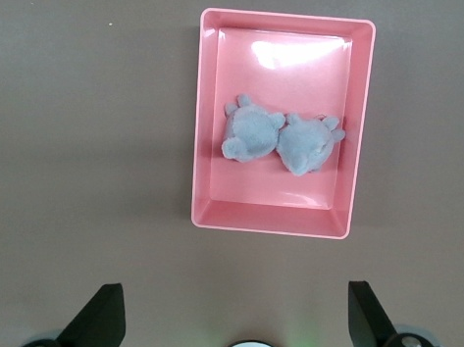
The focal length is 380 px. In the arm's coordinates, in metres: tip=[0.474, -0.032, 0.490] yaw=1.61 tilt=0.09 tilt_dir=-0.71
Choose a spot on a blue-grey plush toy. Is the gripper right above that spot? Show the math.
Blue-grey plush toy: at (251, 136)
Where the gripper would land: (268, 138)
Error right in the image: about -0.026 m
Error up in the image: about 0.004 m
Image right, in the arm's axes = (cos(yaw), sin(yaw)) = (cos(1.61), sin(1.61)) = (-0.039, 0.999)
Image up, in the arm's axes = (-sin(yaw), cos(yaw)) = (-0.999, -0.039)
Move = error right * image right + error up * image up = -0.026 * (-0.039, 0.999) + 0.004 * (-0.999, -0.039) = (-0.003, -0.026) m
Target = tip + move = (0.474, -0.032) + (-0.003, -0.026) = (0.471, -0.058) m
Length of the move = sqrt((-0.003)^2 + (-0.026)^2) = 0.026 m
Lined up (within 0.02 m)? 0.026 >= 0.02, so no
